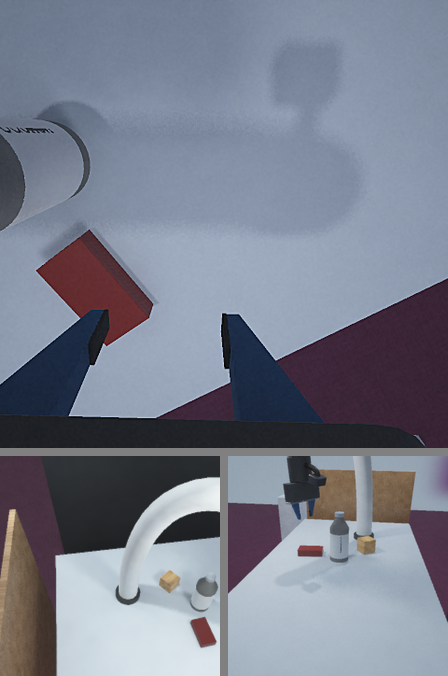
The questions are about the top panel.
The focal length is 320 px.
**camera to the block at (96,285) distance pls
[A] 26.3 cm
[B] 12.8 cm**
[A]

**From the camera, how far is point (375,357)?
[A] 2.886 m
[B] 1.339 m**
[B]

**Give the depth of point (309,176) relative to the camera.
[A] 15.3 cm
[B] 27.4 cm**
[B]

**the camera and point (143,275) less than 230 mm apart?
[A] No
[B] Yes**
[A]

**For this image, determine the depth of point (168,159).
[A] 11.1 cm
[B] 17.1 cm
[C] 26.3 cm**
[C]

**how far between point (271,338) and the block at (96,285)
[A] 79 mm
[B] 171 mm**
[B]

